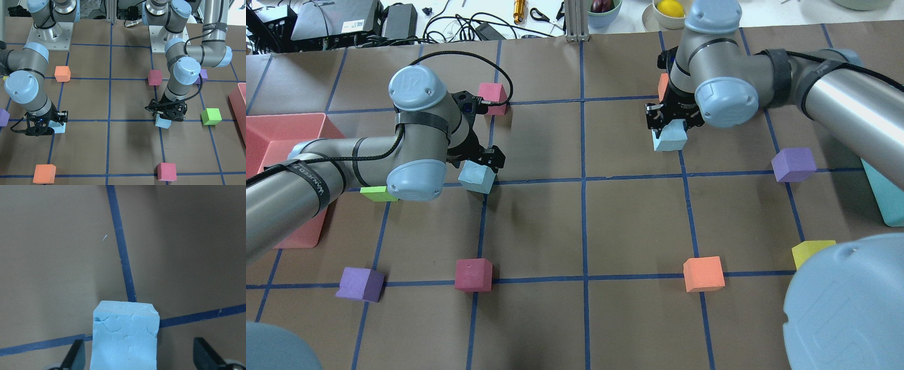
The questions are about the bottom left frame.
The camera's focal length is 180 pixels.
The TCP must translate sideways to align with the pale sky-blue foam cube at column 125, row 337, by 1.1 centimetres left.
